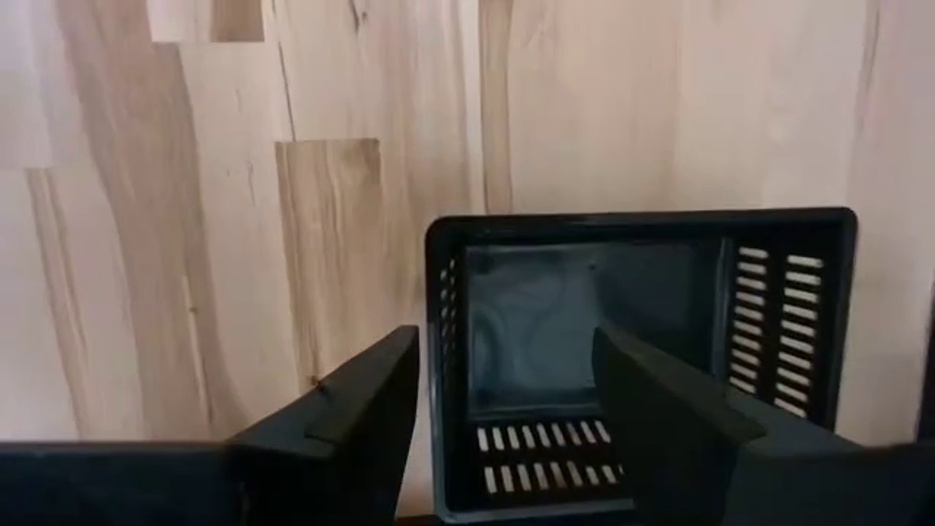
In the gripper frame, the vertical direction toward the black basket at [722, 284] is down.
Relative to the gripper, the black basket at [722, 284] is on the right.
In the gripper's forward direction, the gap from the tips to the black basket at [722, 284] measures 0.121 metres.
